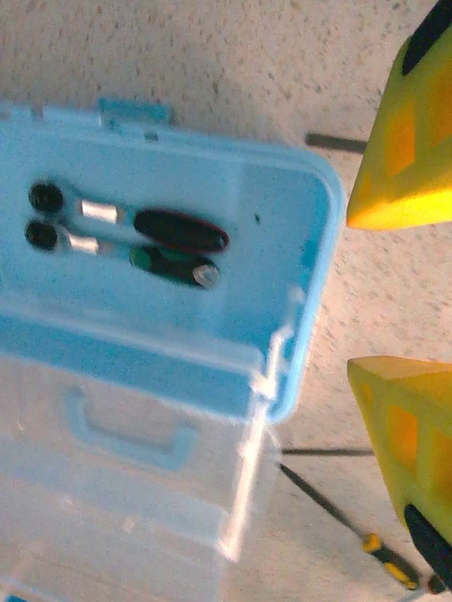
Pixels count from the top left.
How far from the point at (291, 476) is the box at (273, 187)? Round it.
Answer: 25 centimetres
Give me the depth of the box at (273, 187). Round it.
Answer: 23 centimetres
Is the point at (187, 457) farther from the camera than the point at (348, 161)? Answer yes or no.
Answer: yes
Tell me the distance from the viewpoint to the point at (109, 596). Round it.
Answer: 49 centimetres
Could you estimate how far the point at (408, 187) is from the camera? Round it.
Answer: 6 centimetres
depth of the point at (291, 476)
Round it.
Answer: 33 centimetres
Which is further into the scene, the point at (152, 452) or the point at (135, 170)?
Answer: the point at (152, 452)
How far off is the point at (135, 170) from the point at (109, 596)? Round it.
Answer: 55 centimetres
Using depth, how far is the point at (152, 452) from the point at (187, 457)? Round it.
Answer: 4 centimetres
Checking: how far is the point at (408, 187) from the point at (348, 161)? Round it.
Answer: 17 centimetres
